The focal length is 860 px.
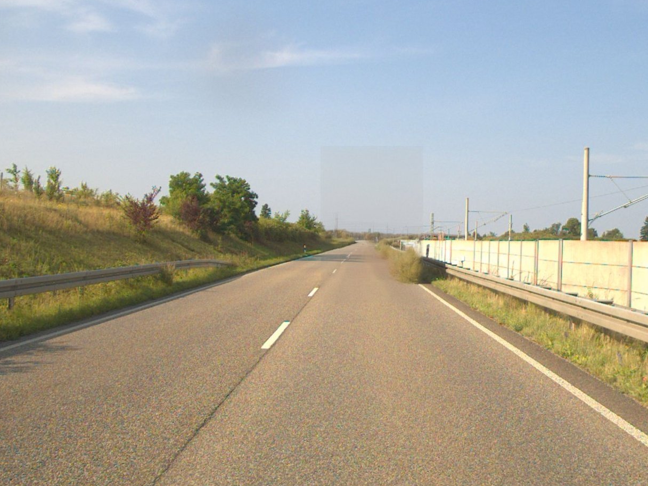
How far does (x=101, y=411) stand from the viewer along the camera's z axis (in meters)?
7.90

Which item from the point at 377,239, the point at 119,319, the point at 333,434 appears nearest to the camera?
the point at 333,434

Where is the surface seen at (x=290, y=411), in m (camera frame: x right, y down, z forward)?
(-0.30, 1.46, 7.86)

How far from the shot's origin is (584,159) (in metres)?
42.8

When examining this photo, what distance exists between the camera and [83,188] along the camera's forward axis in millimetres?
62264

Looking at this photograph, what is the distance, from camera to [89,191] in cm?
6525

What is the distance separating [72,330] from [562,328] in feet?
27.1

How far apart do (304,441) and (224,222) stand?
63.1m

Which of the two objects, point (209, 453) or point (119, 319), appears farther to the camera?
point (119, 319)

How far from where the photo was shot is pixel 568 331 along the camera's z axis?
13.3 metres

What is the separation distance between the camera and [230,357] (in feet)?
37.9

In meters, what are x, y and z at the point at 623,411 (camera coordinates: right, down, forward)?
(2.78, 1.49, 7.82)

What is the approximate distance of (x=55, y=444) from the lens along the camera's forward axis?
658 centimetres

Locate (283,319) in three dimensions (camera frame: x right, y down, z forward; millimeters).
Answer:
(-799, 1447, 17302)

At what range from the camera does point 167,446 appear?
648 cm

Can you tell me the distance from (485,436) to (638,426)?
4.54ft

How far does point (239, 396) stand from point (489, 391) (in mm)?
2571

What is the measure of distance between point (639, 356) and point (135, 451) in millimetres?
6377

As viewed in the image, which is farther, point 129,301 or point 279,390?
point 129,301

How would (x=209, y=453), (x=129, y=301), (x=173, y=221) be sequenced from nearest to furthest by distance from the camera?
(x=209, y=453), (x=129, y=301), (x=173, y=221)

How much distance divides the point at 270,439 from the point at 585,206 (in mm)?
38808

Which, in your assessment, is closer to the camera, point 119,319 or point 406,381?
point 406,381

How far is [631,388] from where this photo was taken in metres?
8.70
